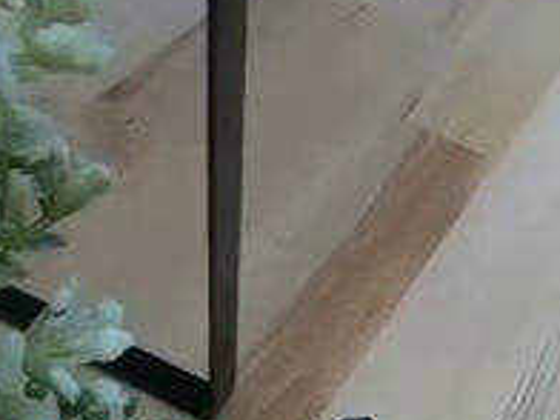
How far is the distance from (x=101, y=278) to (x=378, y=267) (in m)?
0.084

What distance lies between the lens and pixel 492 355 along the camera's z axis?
10.56 inches

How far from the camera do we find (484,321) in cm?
27.8

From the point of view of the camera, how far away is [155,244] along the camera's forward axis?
11.54 inches

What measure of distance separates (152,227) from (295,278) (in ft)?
0.159

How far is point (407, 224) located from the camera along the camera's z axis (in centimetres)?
30.7

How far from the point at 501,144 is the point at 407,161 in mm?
39

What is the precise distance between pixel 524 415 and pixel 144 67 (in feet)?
0.630

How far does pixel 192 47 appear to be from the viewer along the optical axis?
36.9 centimetres

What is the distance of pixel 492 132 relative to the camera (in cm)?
34.6

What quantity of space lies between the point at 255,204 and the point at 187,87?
0.065 metres

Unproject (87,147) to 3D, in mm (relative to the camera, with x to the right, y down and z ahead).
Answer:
(-62, -20, 323)

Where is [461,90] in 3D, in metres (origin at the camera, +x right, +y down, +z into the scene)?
(0.072, -0.047, 0.364)

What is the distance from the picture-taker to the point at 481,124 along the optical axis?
35.0cm

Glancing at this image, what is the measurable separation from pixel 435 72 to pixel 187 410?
0.185m

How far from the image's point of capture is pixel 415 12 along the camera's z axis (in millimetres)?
400

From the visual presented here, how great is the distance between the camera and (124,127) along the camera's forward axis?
33.2cm

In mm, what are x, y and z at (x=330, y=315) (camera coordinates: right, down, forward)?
(16, 32, 276)
